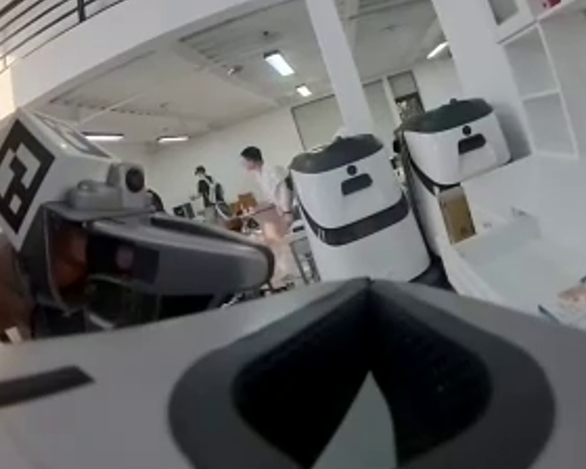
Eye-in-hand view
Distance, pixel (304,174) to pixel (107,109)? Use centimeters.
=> Looks like 406.9 centimeters.
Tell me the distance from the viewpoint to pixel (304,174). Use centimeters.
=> That's 165.6 centimeters.
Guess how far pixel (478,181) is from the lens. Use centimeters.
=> I'd estimate 110.6 centimeters.
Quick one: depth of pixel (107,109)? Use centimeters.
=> Around 429.1 centimeters.
